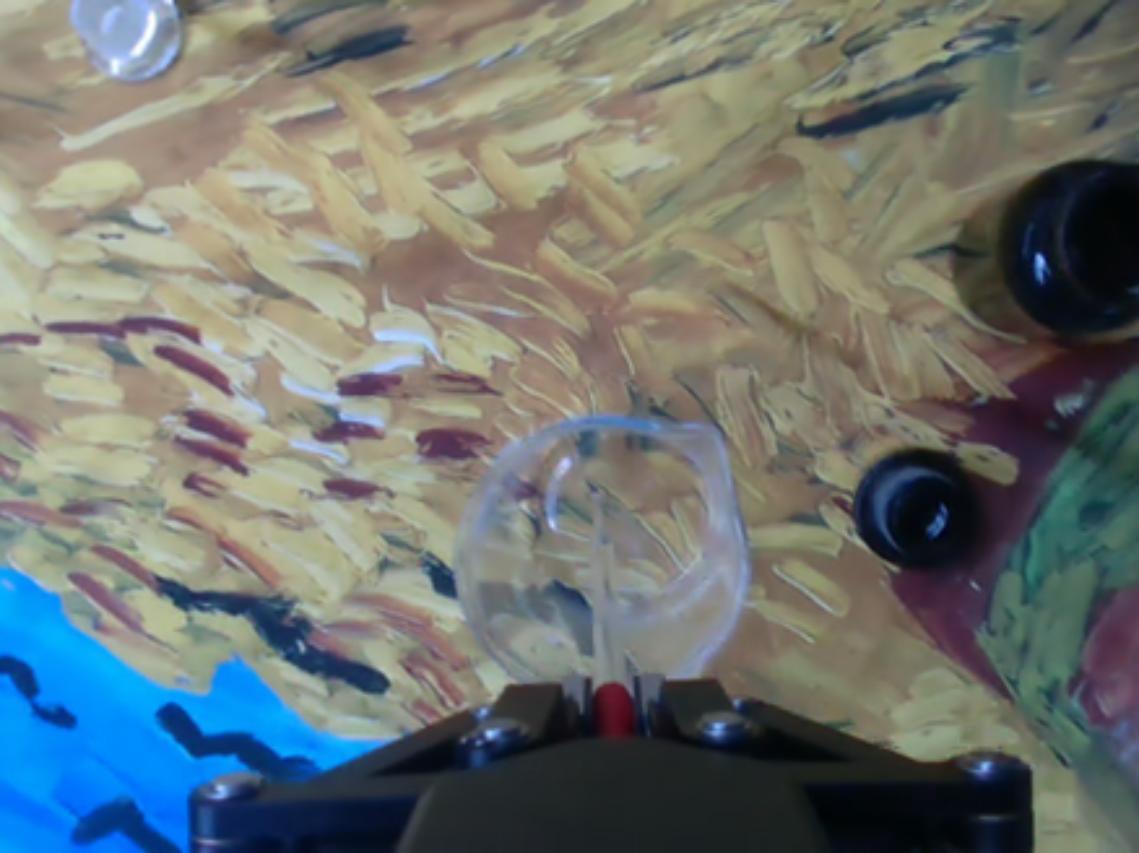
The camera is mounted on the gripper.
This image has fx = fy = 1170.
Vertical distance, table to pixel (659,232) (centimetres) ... 0
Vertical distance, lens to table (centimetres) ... 44
